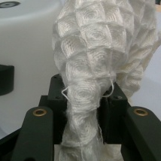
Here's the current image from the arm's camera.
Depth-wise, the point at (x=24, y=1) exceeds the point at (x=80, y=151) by 0.056 metres.
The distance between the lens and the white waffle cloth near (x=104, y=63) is 0.076 metres.
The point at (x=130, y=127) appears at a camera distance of 0.071 metres.
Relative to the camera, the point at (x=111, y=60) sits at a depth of 0.078 metres.
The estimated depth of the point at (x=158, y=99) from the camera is 0.203 metres.
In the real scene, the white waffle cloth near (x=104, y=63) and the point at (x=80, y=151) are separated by 0.042 metres, point to point.
